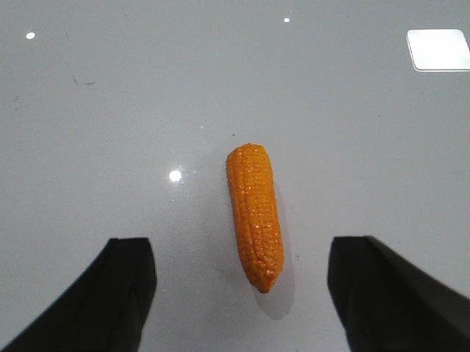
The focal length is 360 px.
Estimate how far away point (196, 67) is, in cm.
45.9
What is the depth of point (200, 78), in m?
0.45
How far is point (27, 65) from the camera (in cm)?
48.4
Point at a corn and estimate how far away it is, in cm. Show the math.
Pixel: (248, 164)
Endpoints: (245, 145), (266, 292)
Size in the image = √((266 - 245)² + (292 - 145)²) = 148 px
True size ≈ 13.5 cm
Distance = focal length × true size / size in the image = 360 × 13.5 / 148 = 32.8 cm
